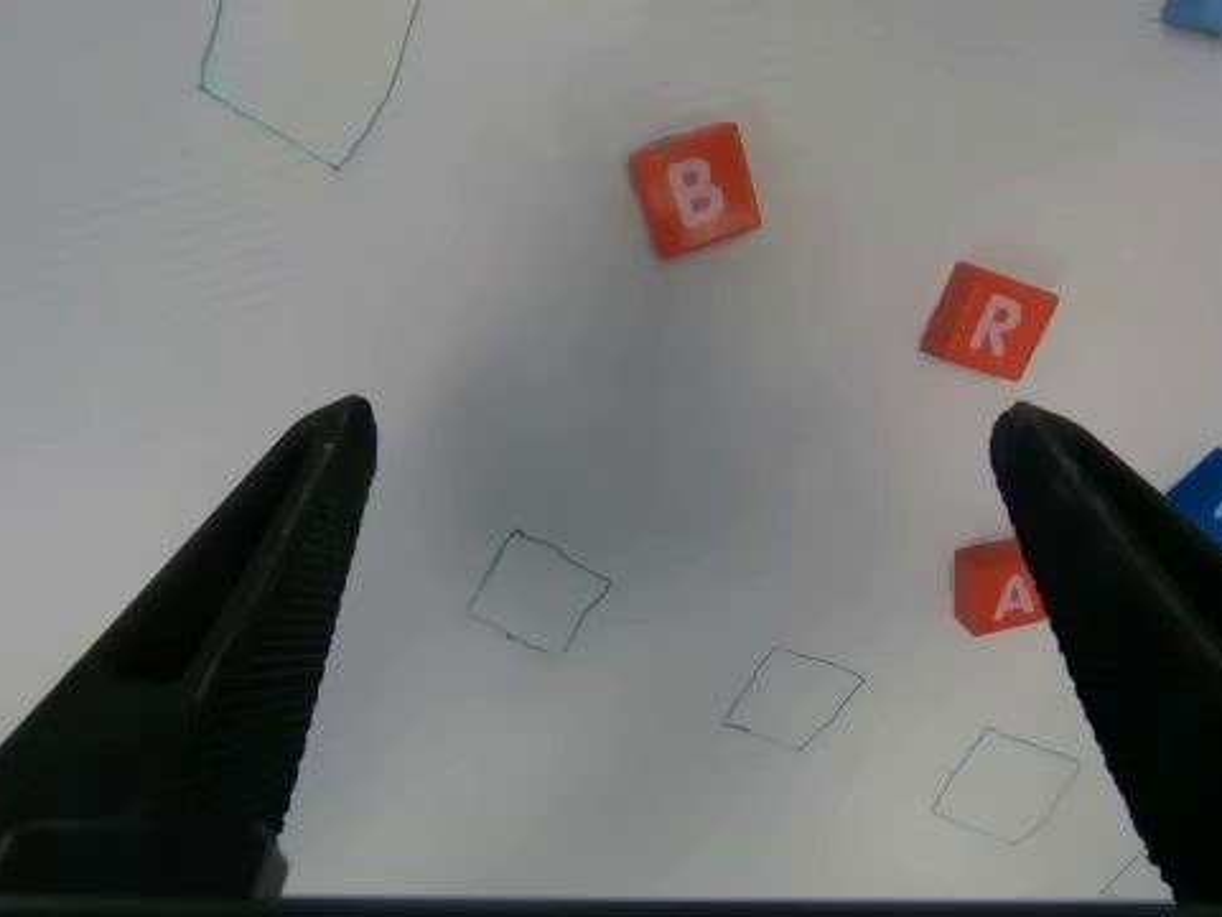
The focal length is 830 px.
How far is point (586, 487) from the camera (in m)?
0.27
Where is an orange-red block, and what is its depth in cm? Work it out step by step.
Position in the image: (999, 602)
Endpoints: (983, 543), (1003, 627)
Span in the image = sqrt((1003 - 983)^2 + (627 - 543)^2) = 86 px
Actual span ≈ 3.1 cm
Depth = focal length * actual span / span in the image = 830 * 3.1 / 86 = 29.9 cm
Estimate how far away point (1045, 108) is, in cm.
24.5
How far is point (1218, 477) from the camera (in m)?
0.29
